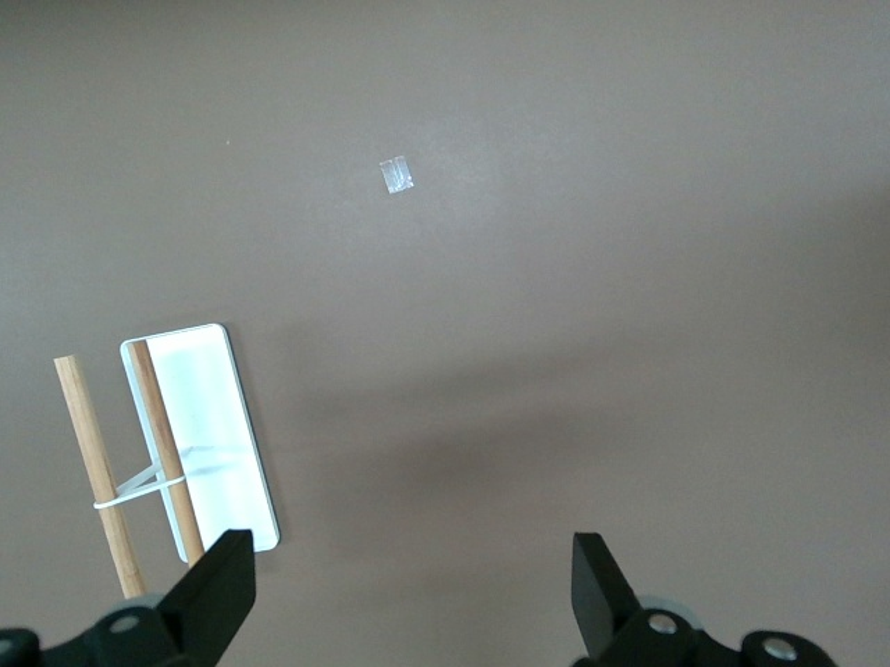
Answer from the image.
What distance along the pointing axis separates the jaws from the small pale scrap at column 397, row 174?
35.8 cm.
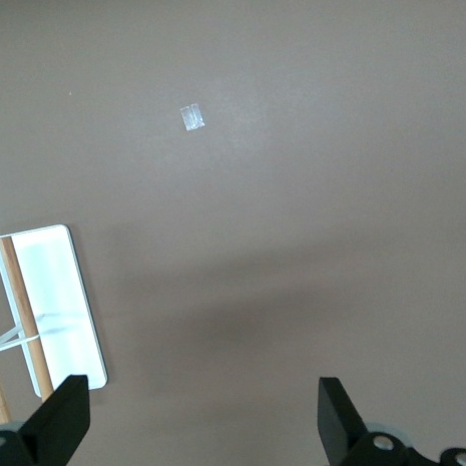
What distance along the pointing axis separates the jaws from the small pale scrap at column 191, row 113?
35.7 cm.
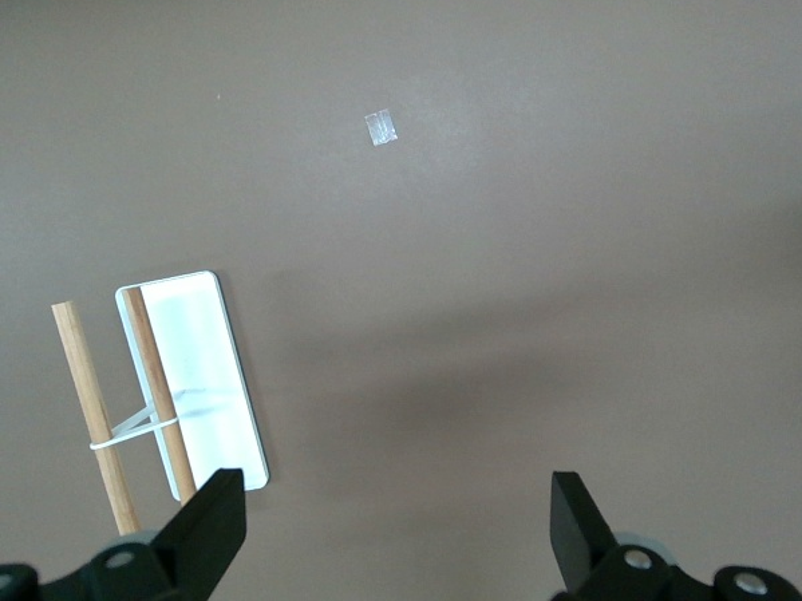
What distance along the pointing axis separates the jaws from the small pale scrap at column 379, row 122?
35.9 cm.
